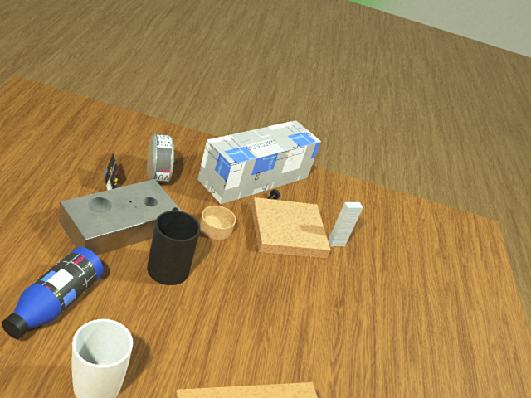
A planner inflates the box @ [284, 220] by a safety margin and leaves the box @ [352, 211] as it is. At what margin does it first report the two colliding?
About 11 millimetres.
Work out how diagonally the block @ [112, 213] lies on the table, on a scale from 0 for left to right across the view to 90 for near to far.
About 38 deg.
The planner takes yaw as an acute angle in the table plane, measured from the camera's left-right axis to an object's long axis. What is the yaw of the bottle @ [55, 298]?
About 65 deg.
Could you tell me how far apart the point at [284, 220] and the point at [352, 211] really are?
About 121 millimetres.
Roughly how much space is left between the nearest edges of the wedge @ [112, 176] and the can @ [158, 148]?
About 58 millimetres.
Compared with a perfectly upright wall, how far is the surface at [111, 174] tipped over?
About 12 deg.
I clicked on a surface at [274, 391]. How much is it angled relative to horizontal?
About 0 deg.
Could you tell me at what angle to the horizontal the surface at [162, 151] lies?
About 35 deg.
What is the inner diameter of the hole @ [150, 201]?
About 24 millimetres.
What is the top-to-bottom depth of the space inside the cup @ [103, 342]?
About 79 millimetres.
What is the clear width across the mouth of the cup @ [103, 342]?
About 61 millimetres.
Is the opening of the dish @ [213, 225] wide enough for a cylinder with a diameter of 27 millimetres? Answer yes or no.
Yes.
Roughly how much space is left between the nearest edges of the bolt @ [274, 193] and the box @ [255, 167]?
About 13 millimetres.
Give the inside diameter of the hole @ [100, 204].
About 37 millimetres.
